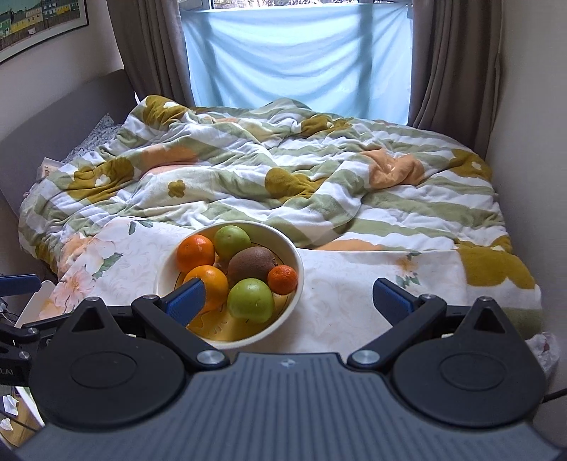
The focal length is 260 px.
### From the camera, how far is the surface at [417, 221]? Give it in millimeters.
It's roughly 650 mm from the lens.

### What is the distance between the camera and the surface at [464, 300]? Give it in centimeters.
I'd estimate 27 cm.

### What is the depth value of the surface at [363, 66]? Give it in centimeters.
Depth: 117 cm.

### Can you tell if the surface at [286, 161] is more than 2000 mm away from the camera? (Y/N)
N

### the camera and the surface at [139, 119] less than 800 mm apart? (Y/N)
N

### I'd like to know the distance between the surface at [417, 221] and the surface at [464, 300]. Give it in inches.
Around 16 in, point to point.

